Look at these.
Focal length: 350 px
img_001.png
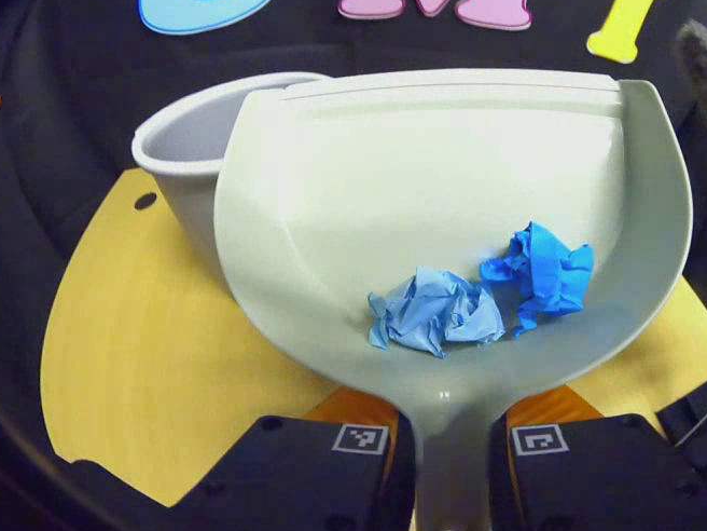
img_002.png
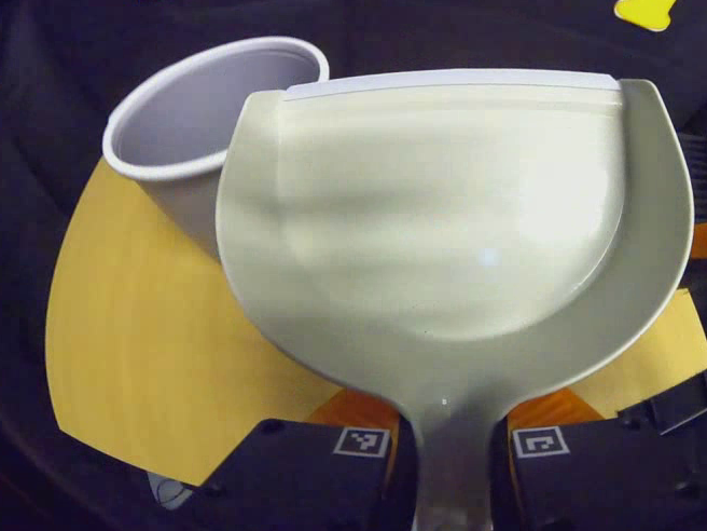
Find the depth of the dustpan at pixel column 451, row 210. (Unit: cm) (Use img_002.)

Looks like 12.3 cm.

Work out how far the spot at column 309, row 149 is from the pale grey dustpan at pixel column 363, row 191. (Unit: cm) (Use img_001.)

Just about 3.2 cm.

